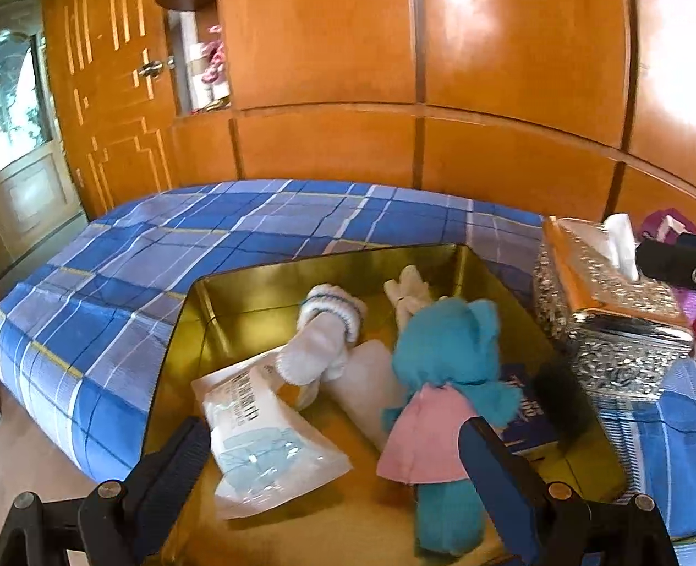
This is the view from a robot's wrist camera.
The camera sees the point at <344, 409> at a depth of 22.5 cm.
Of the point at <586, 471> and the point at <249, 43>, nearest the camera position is the point at <586, 471>.
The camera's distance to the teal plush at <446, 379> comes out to 18.1 cm.
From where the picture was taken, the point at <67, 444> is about 23.9 cm away.
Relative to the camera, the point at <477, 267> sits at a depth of 31.0 cm.
